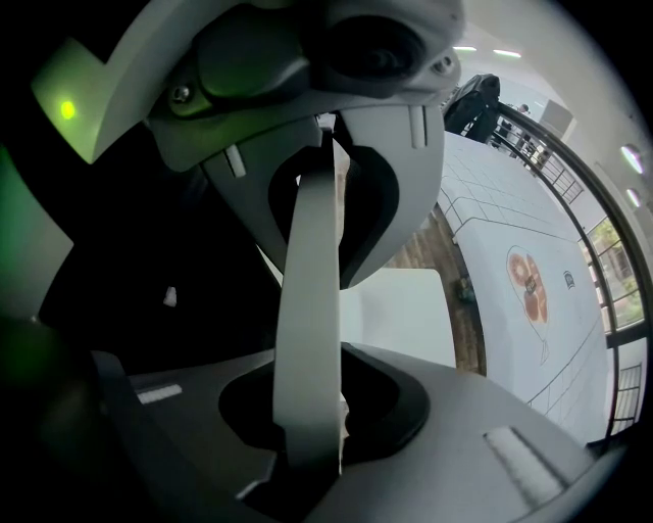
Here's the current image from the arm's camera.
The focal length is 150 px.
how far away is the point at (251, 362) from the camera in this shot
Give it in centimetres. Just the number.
7.0
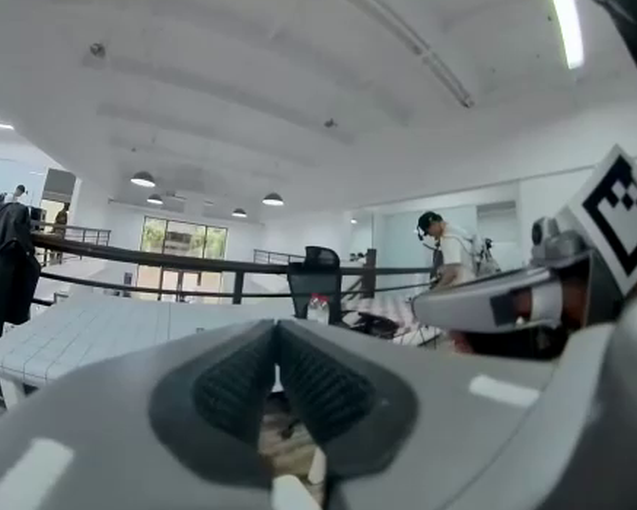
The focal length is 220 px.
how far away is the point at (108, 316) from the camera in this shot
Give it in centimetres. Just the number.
65.0
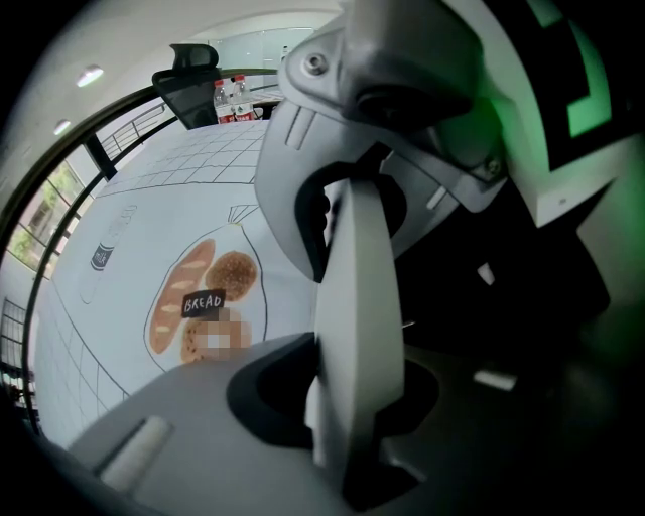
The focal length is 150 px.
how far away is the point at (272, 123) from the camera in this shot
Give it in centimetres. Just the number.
5.3
